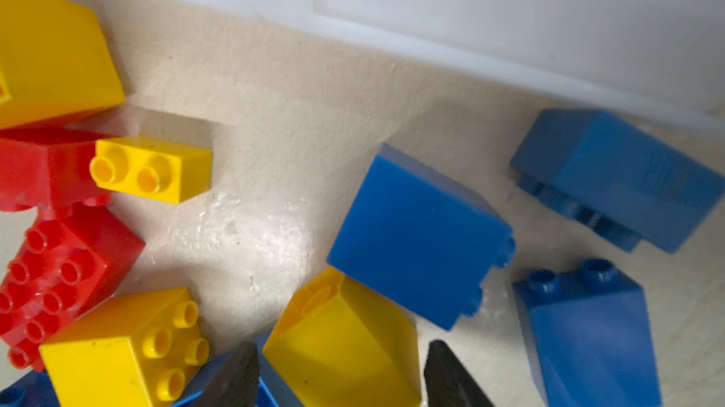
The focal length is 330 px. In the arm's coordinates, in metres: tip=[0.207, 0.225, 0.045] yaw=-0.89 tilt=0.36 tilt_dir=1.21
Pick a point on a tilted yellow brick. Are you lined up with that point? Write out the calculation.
Tilted yellow brick: at (344, 364)
Where the gripper would land: (342, 352)
Offset right in the image ≈ 0.000 m
Offset up in the image ≈ -0.004 m
Image right, in the arm's axes = (cos(yaw), sin(yaw)) = (cos(-0.89), sin(-0.89)) = (0.629, -0.777)
Image up, in the arm's axes = (-sin(yaw), cos(yaw)) = (0.777, 0.629)
Move = offset right × image right + offset up × image up = 0.000 × (0.629, -0.777) + (-0.004) × (0.777, 0.629) = (-0.003, -0.003) m
New position = tip + move = (0.207, 0.225) + (-0.003, -0.003) = (0.204, 0.222) m
Length of the move = √((-0.003)² + (-0.003)²) = 0.004 m
Lined up (within 0.02 m)? 0.004 < 0.02, so yes
